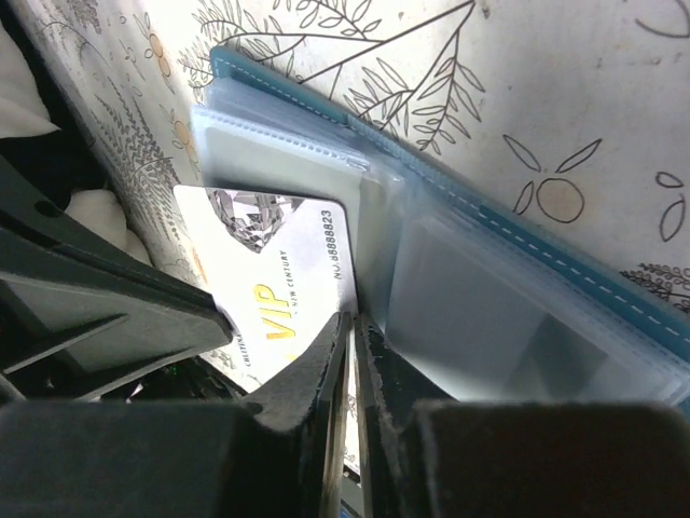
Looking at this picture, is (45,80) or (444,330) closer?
(444,330)

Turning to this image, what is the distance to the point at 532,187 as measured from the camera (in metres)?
0.090

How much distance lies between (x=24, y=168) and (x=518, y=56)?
12.60 inches

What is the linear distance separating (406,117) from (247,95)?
1.87 inches

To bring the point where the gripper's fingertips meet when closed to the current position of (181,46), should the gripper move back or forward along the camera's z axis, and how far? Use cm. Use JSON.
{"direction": "forward", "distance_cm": 2.2}

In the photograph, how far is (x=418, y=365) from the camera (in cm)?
12.8

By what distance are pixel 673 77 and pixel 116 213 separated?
360 mm

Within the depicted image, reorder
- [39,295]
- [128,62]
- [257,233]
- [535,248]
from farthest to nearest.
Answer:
[128,62] → [39,295] → [257,233] → [535,248]

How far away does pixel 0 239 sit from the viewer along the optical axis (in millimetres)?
154

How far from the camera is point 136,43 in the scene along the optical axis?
200 millimetres

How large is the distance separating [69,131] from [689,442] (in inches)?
15.88

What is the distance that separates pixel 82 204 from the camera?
0.323 m

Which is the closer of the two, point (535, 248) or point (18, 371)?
point (535, 248)

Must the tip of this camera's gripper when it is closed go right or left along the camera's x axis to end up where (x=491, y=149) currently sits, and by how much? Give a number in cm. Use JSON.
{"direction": "right", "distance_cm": 2.7}

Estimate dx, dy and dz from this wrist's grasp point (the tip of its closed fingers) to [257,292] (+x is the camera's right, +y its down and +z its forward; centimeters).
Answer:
(-3.0, -0.9, 0.3)

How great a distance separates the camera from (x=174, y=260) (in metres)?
0.336

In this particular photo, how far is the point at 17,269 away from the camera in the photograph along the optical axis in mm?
150

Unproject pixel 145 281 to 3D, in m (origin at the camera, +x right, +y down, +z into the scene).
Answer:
(-0.071, 0.008, 0.167)

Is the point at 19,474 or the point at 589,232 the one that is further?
the point at 589,232

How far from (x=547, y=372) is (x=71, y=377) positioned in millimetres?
173

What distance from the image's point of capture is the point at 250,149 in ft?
0.399

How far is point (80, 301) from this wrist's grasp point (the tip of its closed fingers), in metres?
0.095

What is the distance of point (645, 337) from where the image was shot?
3.12 inches

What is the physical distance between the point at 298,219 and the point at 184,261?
0.212 metres

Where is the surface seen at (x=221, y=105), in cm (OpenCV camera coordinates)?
(-3.2, -4.0, 12.3)

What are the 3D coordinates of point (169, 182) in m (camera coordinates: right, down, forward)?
(-0.095, -0.041, 0.256)

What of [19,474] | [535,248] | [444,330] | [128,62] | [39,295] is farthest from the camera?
[128,62]
